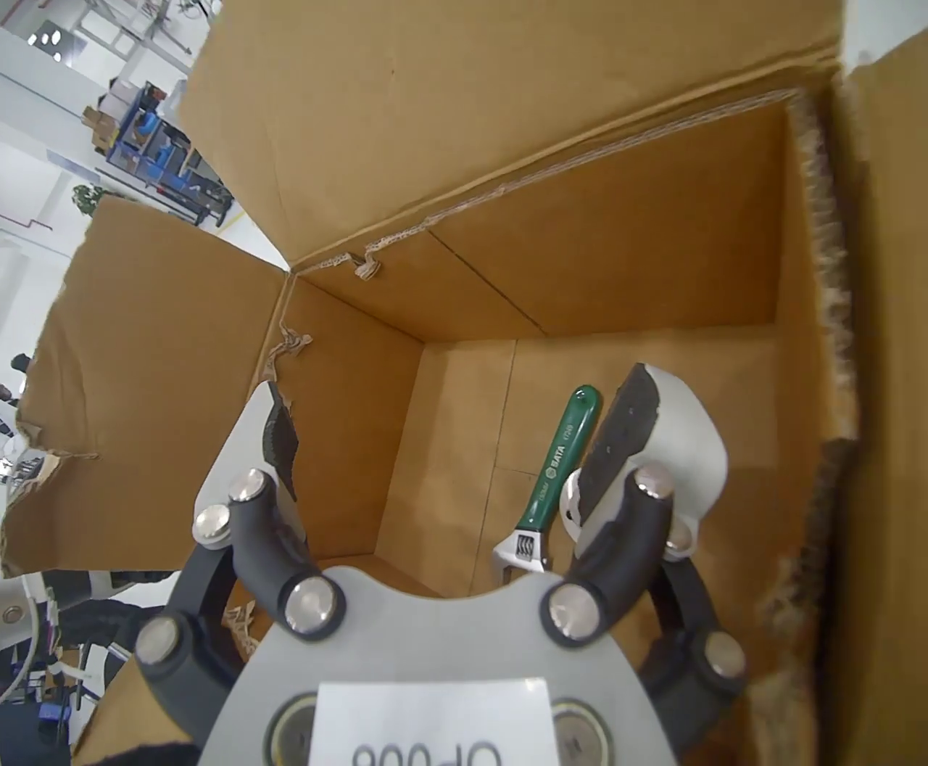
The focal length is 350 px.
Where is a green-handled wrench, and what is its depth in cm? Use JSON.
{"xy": [523, 549], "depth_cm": 23.8}
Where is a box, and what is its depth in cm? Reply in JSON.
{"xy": [565, 195], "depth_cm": 13.6}
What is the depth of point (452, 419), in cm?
32.3
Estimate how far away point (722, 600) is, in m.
0.17
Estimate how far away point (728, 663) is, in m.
0.06
